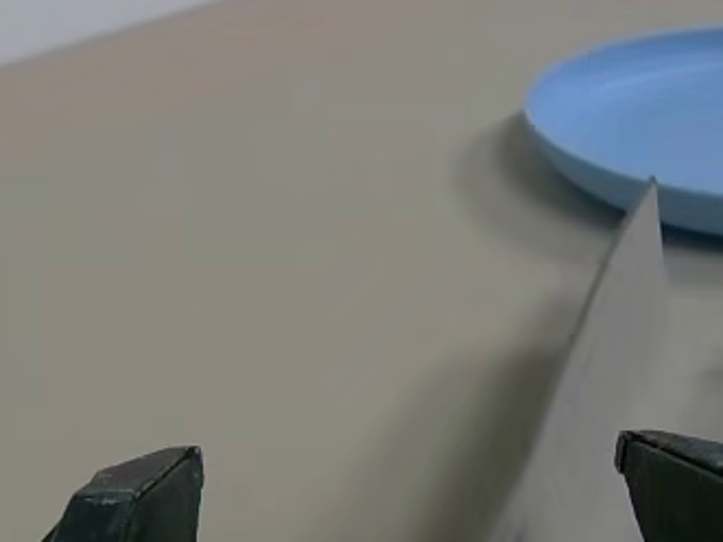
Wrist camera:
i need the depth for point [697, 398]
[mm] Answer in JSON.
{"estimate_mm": 210}
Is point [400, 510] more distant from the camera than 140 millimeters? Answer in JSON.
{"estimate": true}
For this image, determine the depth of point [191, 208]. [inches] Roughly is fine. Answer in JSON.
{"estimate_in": 13}
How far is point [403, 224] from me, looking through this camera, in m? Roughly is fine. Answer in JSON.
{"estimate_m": 0.31}
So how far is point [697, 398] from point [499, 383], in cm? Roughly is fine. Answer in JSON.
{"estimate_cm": 5}
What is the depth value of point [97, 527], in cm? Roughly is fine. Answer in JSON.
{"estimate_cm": 7}
